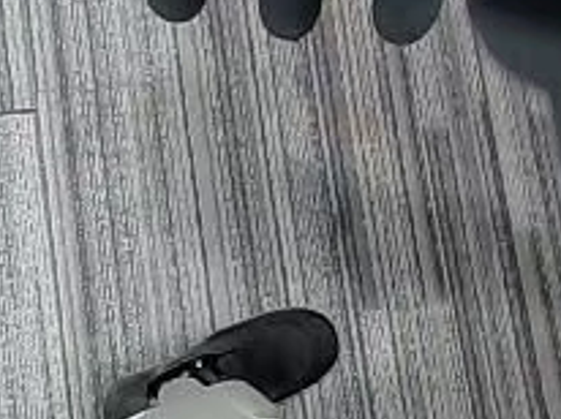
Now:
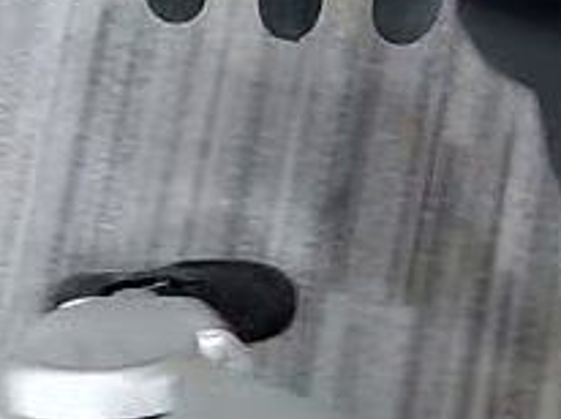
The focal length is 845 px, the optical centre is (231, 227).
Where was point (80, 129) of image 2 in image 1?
[80, 246]
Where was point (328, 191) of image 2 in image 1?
[330, 218]
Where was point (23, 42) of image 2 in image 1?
[0, 185]
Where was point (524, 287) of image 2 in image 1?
[558, 244]
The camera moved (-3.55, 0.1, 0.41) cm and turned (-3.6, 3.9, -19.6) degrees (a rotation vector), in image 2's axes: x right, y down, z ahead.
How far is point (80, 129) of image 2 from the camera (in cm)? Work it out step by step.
Match in image 1: (80, 246)
Lens distortion: small
With the camera's turn undone = (80, 246) rotated by (3.6, -3.9, 19.6) degrees = (32, 131)
Shift in x = 32 − 80 = -48 px
Pixels from centre = 32 − 231 = -199 px
Depth = (focal length × move right − pixels from centre × move ahead) / shift = (845 × (-3.55) − (-199) × 0.41) / (-48) = (-2999.75 − (-81.59)) / (-48) = -2918.16 / (-48) = 60.8 cm
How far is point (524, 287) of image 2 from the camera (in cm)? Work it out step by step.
Match in image 1: (558, 244)
Lens distortion: small
With the camera's turn undone = (558, 244) rotated by (3.6, -3.9, 19.6) degrees = (479, 288)
Shift in x = 479 − 524 = -45 px
Pixels from centre = 479 − 231 = 248 px
Depth = (focal length × move right − pixels from centre × move ahead) / shift = (845 × (-3.55) − 248 × 0.41) / (-45) = (-2999.75 − 101.68) / (-45) = -3101.43 / (-45) = 68.9 cm
